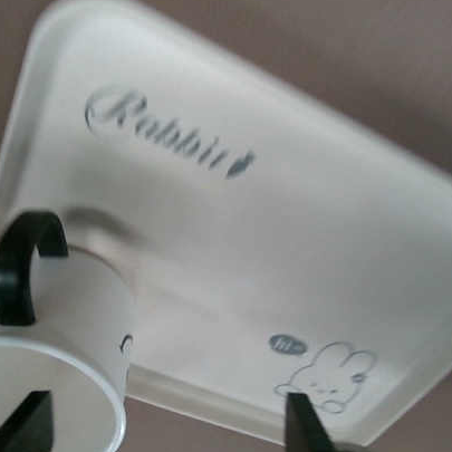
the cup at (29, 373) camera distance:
9.7in
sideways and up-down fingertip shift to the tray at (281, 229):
2.3in to the right, 2.8in up
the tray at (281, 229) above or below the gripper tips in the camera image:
above
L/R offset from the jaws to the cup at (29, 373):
3.3in to the left
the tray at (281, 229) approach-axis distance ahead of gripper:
3.4in
